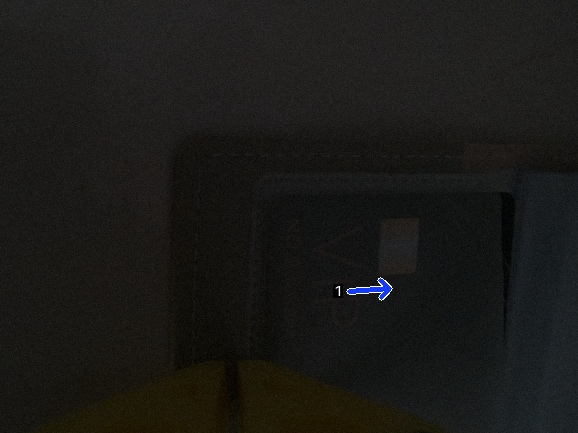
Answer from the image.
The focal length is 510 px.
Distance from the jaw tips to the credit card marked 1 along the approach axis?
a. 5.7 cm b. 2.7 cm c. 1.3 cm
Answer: c. 1.3 cm
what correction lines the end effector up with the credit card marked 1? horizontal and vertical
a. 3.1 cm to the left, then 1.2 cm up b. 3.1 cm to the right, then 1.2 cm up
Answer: b. 3.1 cm to the right, then 1.2 cm up
